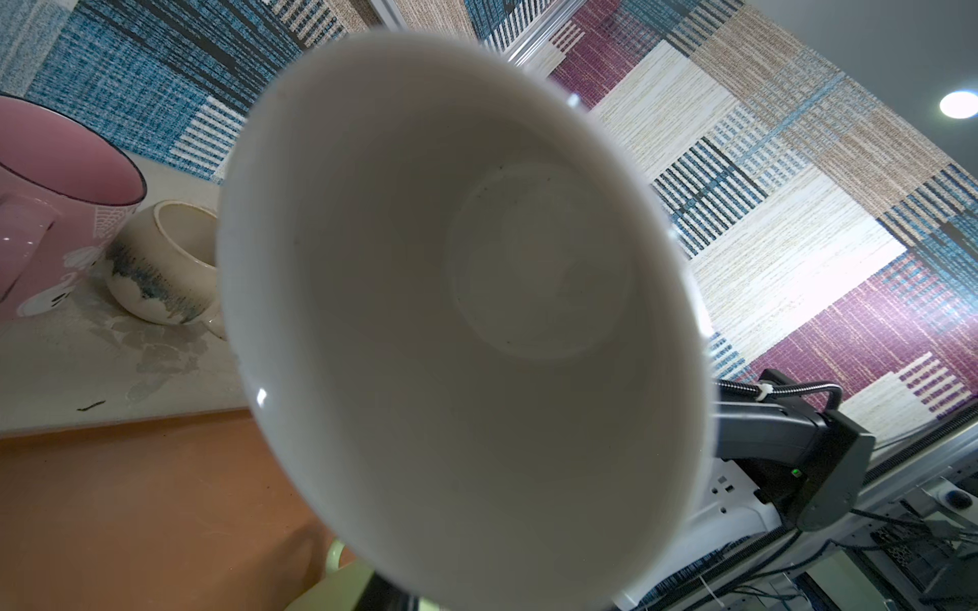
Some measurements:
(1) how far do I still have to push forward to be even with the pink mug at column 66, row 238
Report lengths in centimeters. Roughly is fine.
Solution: Close to 15 centimeters.
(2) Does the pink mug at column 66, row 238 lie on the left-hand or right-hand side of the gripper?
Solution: Easy: left.
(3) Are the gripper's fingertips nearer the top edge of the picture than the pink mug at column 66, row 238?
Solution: No.
